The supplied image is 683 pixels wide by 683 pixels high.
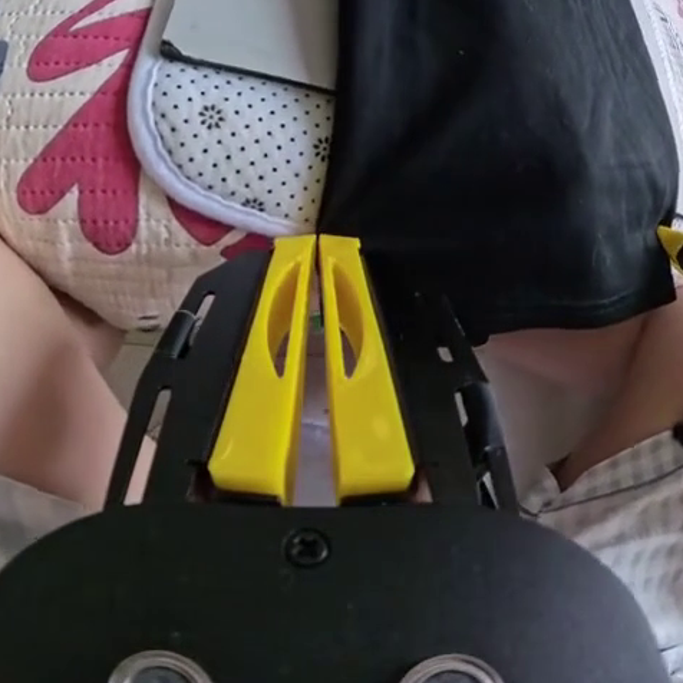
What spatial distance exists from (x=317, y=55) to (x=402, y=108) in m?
0.05

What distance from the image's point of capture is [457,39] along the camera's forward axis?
16.4 cm

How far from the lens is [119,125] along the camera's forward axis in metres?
0.14

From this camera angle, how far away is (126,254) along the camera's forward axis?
0.19 m

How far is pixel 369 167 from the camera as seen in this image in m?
0.17

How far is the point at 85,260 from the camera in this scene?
0.608ft

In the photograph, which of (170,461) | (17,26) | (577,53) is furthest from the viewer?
(577,53)

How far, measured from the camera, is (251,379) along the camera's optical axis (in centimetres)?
8.1

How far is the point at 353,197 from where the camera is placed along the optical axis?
0.18m

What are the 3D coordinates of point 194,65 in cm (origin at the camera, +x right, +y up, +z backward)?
(-6.9, 12.4, -14.6)

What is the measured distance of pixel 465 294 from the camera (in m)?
0.22

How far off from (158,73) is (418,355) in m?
0.16

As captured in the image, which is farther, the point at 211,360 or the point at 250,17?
the point at 250,17

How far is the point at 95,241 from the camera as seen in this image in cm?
17.5

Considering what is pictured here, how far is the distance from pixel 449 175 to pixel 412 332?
0.421 ft

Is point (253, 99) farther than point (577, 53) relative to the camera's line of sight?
No

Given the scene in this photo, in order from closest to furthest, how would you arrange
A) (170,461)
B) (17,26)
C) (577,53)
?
(170,461) < (17,26) < (577,53)

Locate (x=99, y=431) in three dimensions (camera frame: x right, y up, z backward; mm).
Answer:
(-116, -50, -177)

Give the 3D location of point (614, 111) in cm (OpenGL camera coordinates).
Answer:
(21.3, 15.8, -22.9)

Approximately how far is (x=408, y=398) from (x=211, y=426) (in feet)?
0.12

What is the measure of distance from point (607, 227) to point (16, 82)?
359 mm

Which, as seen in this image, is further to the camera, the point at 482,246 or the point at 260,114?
the point at 482,246

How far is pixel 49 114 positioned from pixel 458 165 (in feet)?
0.66
